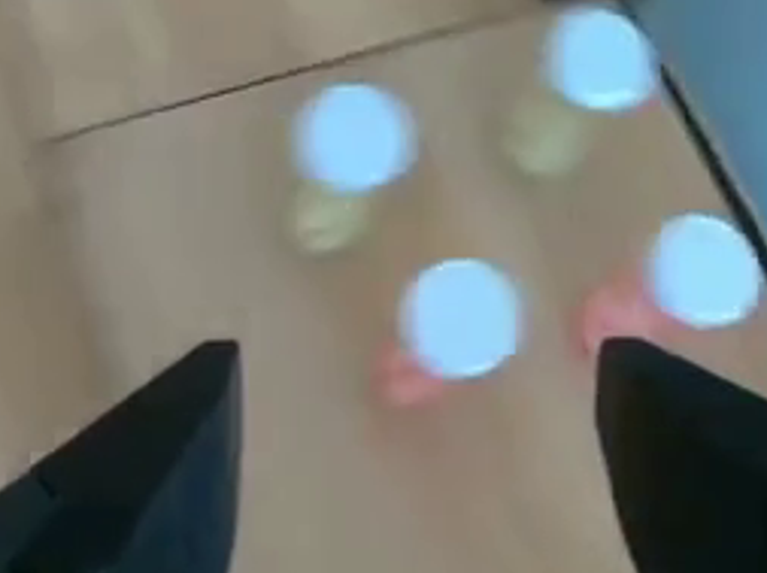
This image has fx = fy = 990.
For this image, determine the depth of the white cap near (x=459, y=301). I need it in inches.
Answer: It's about 8.6 inches away.
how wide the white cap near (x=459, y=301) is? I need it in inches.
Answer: That'd be about 1.0 inches.
